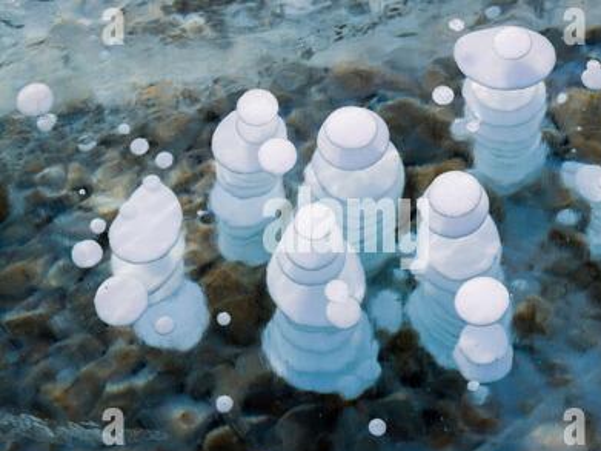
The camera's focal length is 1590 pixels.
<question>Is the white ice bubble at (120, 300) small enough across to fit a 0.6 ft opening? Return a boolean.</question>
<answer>true</answer>
